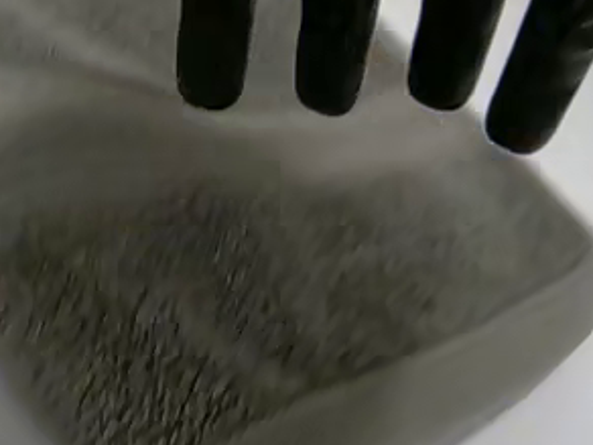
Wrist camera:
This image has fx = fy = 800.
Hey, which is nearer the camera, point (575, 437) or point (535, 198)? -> Point (575, 437), by the look of it.
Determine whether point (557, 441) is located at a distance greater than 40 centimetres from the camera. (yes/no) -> no
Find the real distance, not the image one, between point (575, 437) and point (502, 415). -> Roughly 3.3 centimetres in a straight line.
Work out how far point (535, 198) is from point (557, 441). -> ~12.9 centimetres
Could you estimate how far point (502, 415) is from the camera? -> 31.1 centimetres, roughly.
